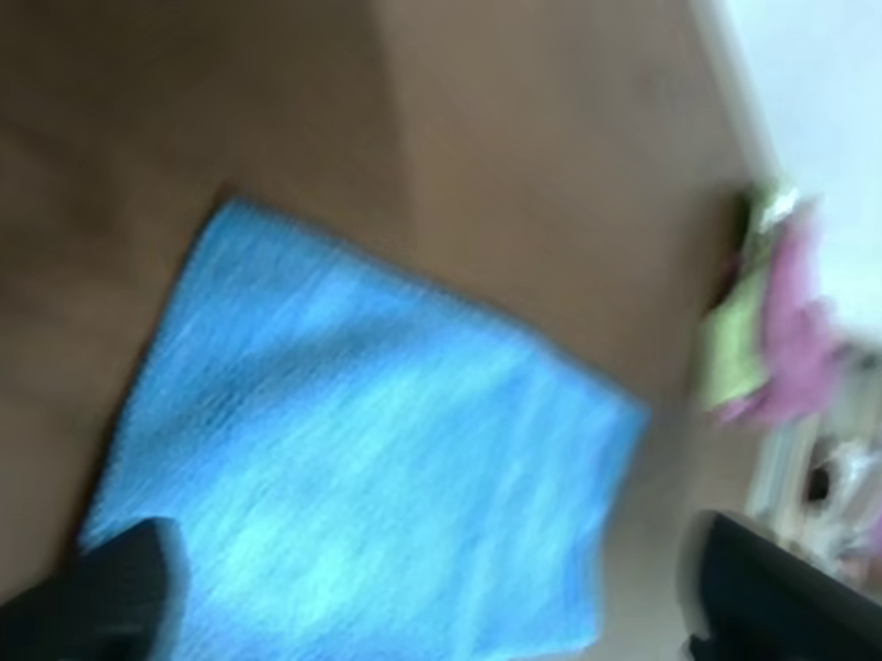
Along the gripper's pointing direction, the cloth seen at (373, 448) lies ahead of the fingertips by 4.3 inches.
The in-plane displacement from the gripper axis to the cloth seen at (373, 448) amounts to 0.7 inches left and 2.6 inches down.
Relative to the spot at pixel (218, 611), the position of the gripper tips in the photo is higher.
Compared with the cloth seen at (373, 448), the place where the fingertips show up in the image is lower.
